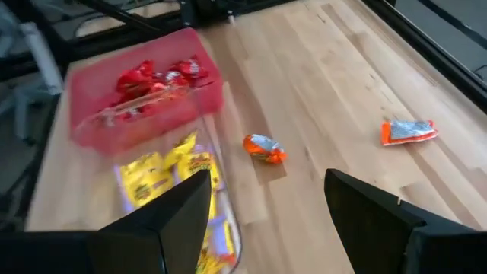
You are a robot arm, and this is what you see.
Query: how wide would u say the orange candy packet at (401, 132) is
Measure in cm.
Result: about 2.9 cm
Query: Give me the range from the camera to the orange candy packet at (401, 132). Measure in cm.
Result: about 35.1 cm
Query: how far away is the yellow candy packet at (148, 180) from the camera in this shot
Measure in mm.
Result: about 371 mm
